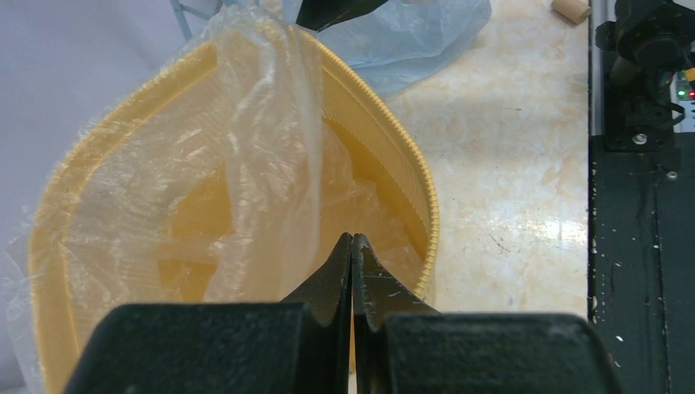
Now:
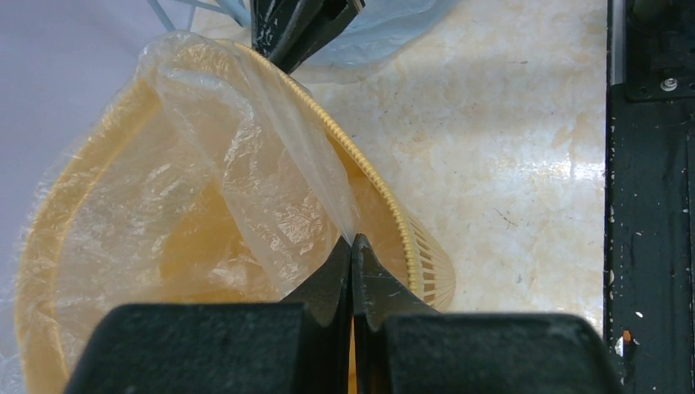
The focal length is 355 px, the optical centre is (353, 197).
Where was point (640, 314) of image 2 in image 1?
[620, 338]
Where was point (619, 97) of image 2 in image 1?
[599, 146]
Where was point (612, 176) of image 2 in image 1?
[594, 213]
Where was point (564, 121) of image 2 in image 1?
[552, 162]
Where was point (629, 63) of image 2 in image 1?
[606, 119]
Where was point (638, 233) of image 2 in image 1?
[617, 264]
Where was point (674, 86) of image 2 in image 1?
[644, 141]
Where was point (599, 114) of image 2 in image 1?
[582, 159]
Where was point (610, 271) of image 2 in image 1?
[593, 297]
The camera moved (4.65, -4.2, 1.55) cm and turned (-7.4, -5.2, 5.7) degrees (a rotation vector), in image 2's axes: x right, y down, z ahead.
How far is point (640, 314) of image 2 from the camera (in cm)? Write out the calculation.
In image 1: (620, 338)
Lens distortion: small
With the camera's turn undone = (620, 338) rotated by (7.4, 5.2, -5.7) degrees = (674, 267)
Disparity in y = 267 - 314 = -47 px
Pixels from centre = 267 - 197 = 70 px
Depth = (focal length × move down - pixels from centre × move ahead) / disparity = (355 × (-4.2) - 70 × 1.55) / (-47) = (-1491 - 108.5) / (-47) = -1599.5 / (-47) = 34.0 cm
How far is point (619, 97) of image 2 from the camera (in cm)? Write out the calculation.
In image 1: (599, 146)
Lens distortion: small
With the camera's turn undone = (599, 146) rotated by (7.4, 5.2, -5.7) degrees = (650, 64)
Disparity in y = 64 - 97 = -33 px
Pixels from centre = 64 - 197 = -133 px
Depth = (focal length × move down - pixels from centre × move ahead) / disparity = (355 × (-4.2) - (-133) × 1.55) / (-33) = (-1491 - (-206.15)) / (-33) = -1284.85 / (-33) = 38.9 cm
